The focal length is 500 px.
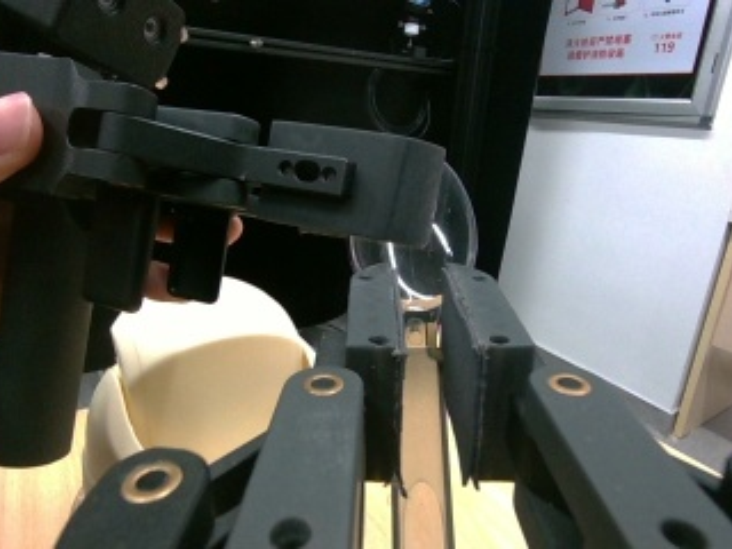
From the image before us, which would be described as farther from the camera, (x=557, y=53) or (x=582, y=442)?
(x=557, y=53)

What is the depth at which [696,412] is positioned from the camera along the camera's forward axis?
4.888 ft

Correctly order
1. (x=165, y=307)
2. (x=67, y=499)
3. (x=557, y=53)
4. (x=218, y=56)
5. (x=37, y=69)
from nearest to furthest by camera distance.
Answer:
1. (x=37, y=69)
2. (x=165, y=307)
3. (x=67, y=499)
4. (x=218, y=56)
5. (x=557, y=53)

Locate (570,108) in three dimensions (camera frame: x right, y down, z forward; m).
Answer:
(0.660, -0.535, 1.583)

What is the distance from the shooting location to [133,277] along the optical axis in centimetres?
13.4

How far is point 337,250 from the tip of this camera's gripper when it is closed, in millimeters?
1685

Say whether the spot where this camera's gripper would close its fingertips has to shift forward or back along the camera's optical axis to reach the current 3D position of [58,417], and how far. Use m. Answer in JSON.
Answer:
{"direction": "forward", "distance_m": 0.055}

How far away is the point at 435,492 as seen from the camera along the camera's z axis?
7.5cm

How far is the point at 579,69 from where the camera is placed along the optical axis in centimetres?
155.5

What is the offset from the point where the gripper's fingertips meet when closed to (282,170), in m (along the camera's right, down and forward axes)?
(-0.032, -0.032, 0.009)

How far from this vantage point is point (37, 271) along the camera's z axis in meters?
0.157

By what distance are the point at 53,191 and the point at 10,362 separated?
0.072 m

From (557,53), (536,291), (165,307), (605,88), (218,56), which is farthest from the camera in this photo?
(536,291)

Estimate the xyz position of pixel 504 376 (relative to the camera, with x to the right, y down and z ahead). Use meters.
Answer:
(0.021, 0.015, 0.074)

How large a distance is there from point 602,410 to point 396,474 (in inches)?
1.25

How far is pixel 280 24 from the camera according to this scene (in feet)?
4.388

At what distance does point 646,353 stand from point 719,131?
0.669 metres

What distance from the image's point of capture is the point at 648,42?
1376mm

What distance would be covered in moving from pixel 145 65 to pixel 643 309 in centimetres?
162.7

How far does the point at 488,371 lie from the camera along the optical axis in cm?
7.3

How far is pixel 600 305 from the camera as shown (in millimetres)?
1613

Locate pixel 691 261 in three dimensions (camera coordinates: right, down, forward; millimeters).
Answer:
(917, -35, 1371)

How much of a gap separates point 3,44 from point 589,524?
0.580 ft

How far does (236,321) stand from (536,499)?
221 millimetres

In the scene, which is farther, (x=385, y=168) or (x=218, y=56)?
(x=218, y=56)

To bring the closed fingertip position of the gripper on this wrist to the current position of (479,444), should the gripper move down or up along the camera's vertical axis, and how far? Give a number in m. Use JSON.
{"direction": "down", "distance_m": 0.020}

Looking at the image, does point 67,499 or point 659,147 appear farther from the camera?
point 659,147
